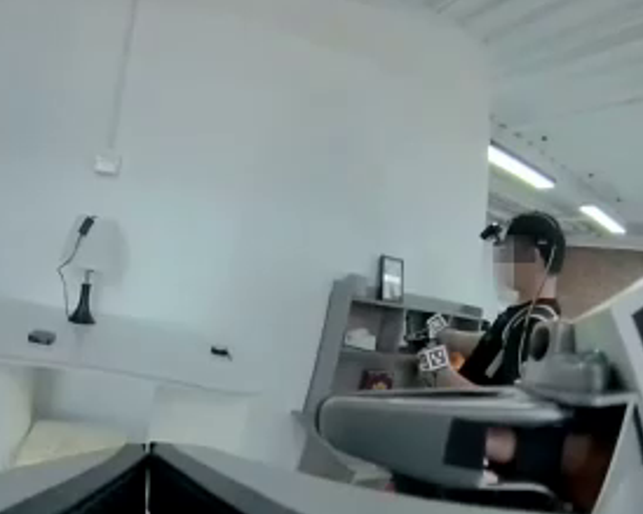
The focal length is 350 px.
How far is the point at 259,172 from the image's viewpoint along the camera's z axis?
1.42 metres

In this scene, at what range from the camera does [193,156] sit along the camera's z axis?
4.209 ft

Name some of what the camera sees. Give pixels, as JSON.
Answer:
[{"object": "seated person", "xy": [524, 313]}]

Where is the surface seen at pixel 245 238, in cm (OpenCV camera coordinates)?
(-29.2, -7.6, 139.8)

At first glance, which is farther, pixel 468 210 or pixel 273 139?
pixel 468 210

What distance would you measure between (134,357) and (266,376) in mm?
754

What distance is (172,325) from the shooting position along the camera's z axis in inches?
49.82

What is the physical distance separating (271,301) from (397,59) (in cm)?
134.2

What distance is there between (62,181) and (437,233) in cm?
173.5

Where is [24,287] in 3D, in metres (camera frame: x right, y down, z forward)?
(-1.054, 0.110, 0.973)

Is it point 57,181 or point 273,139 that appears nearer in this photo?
point 57,181

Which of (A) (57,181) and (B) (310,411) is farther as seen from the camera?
(B) (310,411)

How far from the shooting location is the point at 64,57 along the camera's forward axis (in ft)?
3.32

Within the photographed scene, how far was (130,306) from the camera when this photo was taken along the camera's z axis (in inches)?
46.54

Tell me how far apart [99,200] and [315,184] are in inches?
34.89

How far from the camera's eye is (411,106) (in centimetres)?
181.6

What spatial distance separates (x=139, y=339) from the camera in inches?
38.41

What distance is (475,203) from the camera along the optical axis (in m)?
2.05
